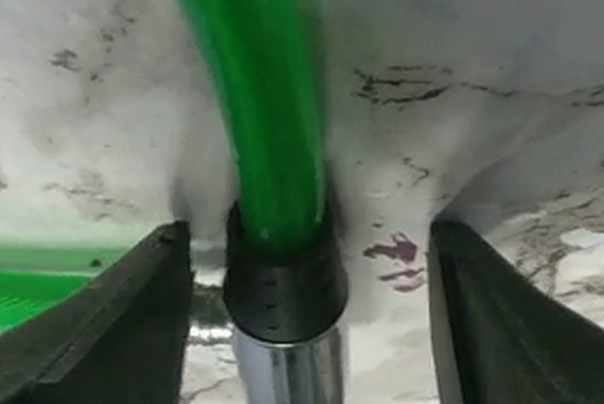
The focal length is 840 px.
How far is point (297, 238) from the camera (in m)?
0.128
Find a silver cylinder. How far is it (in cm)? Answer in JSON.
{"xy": [293, 381], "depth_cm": 14.7}
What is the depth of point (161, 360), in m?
0.119
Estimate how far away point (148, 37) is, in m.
0.113
